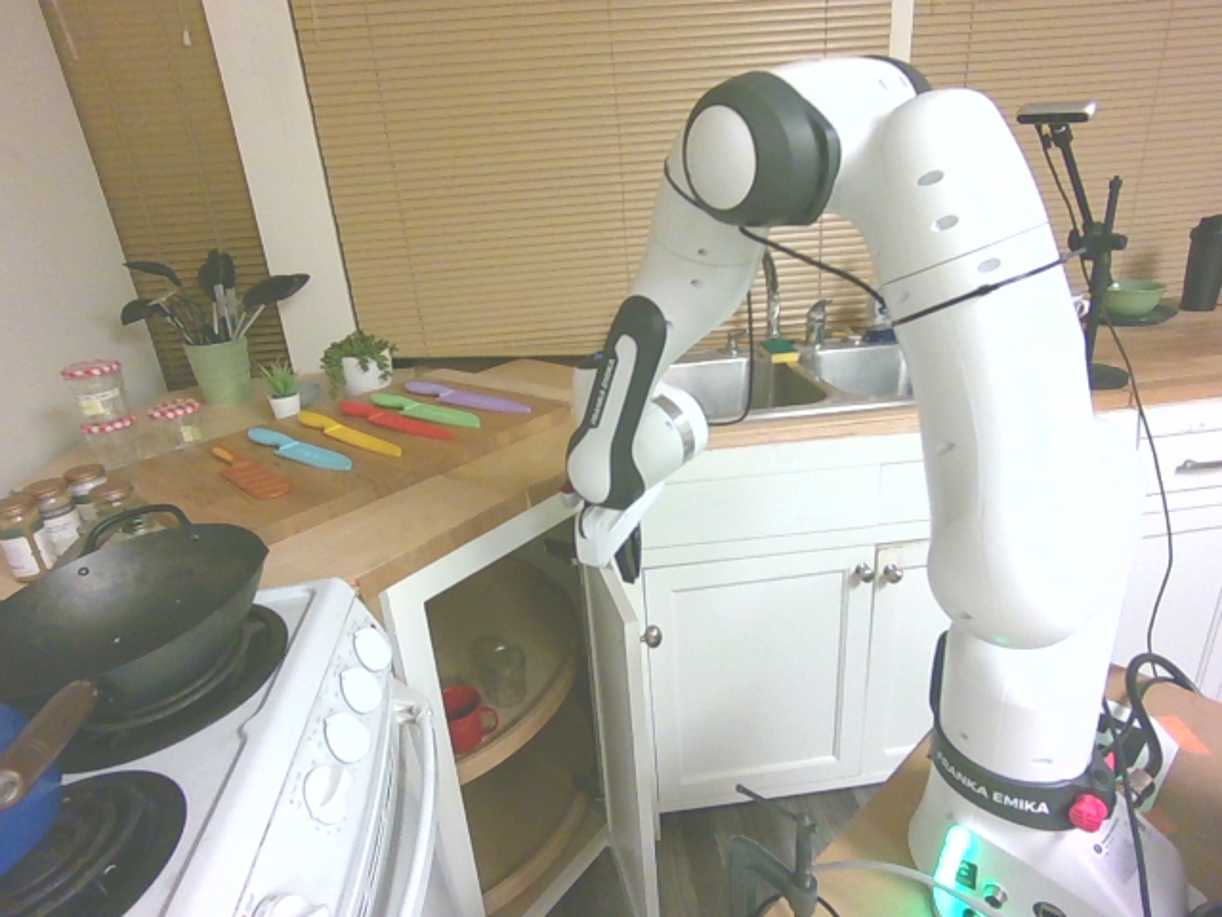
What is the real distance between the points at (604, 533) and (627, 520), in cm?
5.9
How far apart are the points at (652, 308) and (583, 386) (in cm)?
20.9
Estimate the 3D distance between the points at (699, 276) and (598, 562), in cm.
41.6
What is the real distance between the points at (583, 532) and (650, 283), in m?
0.351
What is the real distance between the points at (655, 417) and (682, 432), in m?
0.037
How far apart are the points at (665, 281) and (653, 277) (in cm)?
1.4
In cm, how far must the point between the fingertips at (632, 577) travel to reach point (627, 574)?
1.9
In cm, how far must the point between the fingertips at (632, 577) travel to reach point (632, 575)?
2.0
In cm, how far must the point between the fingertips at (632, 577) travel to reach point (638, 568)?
2.1
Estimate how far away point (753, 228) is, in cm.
66.1
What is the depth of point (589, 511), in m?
0.946
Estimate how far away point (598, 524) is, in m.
0.943
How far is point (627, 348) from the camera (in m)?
0.733
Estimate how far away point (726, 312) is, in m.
0.728
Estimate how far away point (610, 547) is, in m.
0.979
